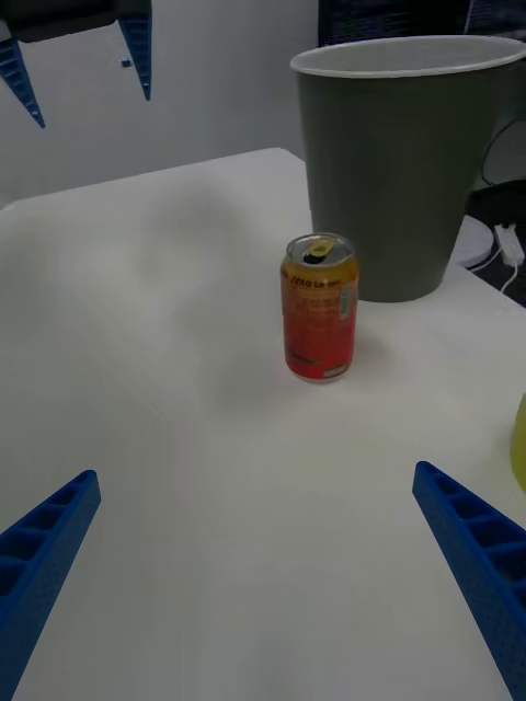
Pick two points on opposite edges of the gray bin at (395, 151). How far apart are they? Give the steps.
Real span ≈ 28.3 cm
Edge pixels: (407, 37), (427, 293)
Span in pixels = √((427 - 407)² + (293 - 37)²) = 257 px
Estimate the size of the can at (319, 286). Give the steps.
Real span ≈ 12.9 cm
Edge pixels: (319, 233), (319, 380)
Span in pixels = 380 - 233 = 147 px
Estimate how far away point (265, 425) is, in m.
0.376
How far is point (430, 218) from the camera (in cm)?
42.1
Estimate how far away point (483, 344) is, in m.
0.428
